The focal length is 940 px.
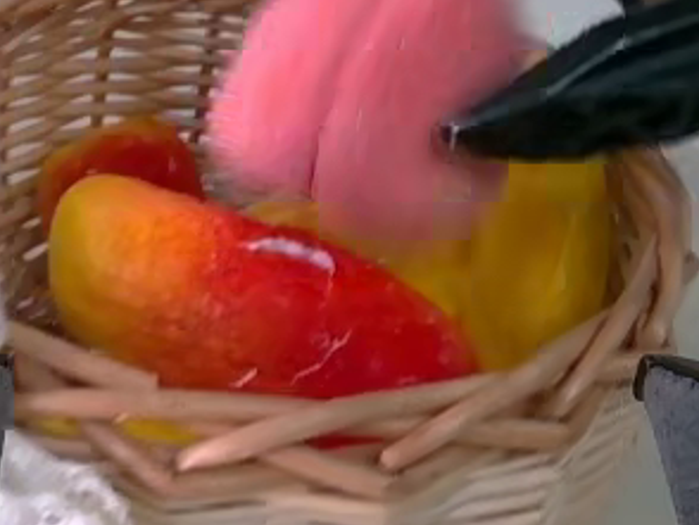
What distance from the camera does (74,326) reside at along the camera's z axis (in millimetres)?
219

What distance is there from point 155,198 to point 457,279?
0.248 feet

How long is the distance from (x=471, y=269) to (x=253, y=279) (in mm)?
60

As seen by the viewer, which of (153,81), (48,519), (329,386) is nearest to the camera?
(48,519)

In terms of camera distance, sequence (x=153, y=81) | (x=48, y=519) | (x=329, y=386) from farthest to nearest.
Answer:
(x=153, y=81) → (x=329, y=386) → (x=48, y=519)

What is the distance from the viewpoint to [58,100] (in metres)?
0.277

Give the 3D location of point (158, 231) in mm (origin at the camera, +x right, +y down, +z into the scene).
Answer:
(-44, -7, 211)

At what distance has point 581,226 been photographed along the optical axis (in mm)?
224

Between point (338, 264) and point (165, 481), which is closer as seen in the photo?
point (165, 481)

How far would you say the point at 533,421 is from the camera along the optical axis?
161 millimetres

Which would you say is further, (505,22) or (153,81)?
(153,81)

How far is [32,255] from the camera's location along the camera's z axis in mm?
284

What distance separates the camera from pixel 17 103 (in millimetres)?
271

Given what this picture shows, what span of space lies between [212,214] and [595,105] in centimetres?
9.0

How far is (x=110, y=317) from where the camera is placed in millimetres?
210

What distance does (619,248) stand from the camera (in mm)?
220

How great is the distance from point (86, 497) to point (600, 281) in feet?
0.427

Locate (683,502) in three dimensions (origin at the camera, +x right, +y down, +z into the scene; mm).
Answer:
(34, 25, 99)

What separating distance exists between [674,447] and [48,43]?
0.218 metres

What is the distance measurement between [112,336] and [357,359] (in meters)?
0.058

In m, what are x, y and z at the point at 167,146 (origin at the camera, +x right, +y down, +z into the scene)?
(-0.057, -0.036, 0.290)

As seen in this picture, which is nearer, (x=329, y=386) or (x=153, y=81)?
(x=329, y=386)

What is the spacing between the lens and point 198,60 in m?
0.301
